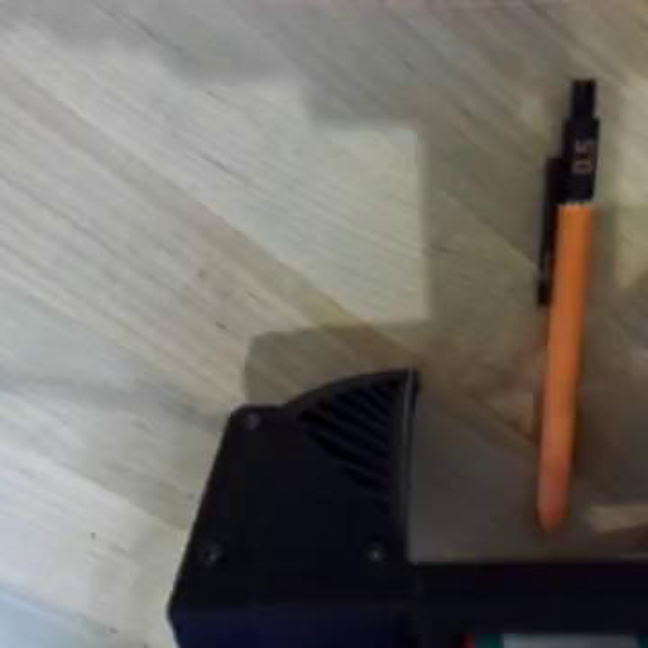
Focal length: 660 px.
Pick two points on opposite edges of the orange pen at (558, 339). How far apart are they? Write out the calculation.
Real size ~ 14.1 cm
Opposite edges: (543, 526), (579, 81)
Size in the image = sqrt((579 - 543)**2 + (526 - 81)**2) = 446 px
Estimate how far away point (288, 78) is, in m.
0.17
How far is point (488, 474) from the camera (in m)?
0.22
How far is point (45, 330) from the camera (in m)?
0.18
